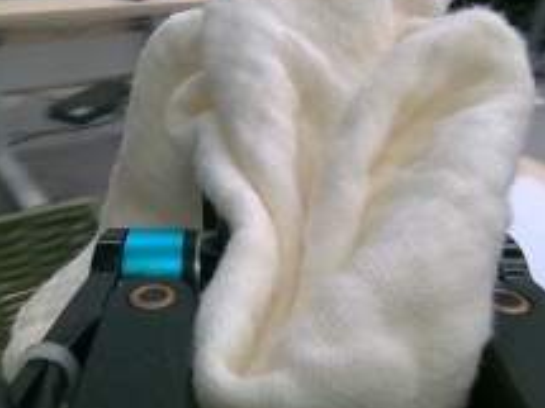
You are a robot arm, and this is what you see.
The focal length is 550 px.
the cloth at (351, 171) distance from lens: 78 millimeters
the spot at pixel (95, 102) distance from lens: 2299 millimeters
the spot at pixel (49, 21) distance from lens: 1300 millimeters
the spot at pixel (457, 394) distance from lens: 67 millimeters
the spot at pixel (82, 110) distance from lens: 2229 millimeters
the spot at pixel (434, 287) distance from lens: 66 millimeters
